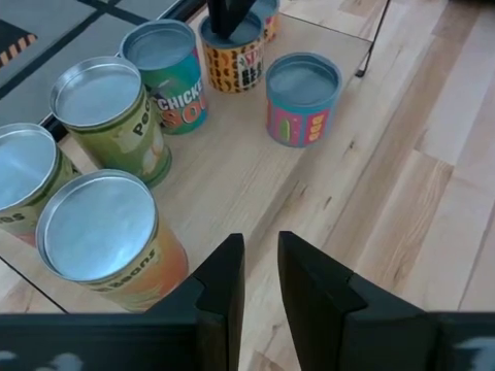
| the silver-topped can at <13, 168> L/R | left |
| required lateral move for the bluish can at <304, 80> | right |
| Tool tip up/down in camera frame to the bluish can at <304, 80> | up |
